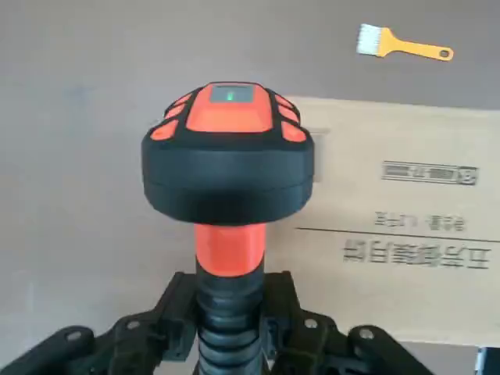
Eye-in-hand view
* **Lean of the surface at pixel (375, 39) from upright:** 89°
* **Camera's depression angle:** 85°
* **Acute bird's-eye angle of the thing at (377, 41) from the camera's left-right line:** 10°
